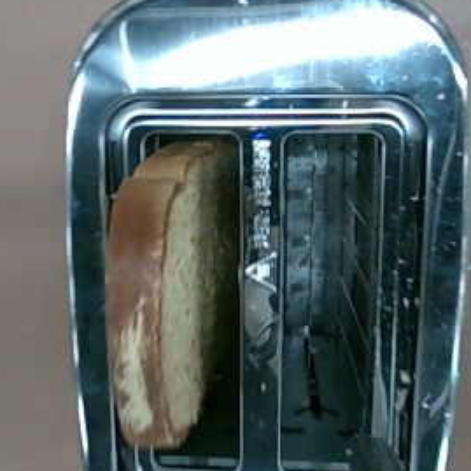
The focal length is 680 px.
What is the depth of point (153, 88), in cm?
24.7
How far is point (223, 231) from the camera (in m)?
0.279
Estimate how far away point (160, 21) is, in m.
0.244
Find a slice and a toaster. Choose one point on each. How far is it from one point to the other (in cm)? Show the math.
Slice: at (175, 212), depth ≈ 22.9 cm
Toaster: at (331, 76), depth ≈ 24.0 cm
Gap in the image plane ≈ 7.3 cm
Depth gap = 24.0 - 22.9 = 1.1 cm
Distance = √(gap in the image plane² + depth gap²) = √(7.3² + 1.1²) = 7.4 cm
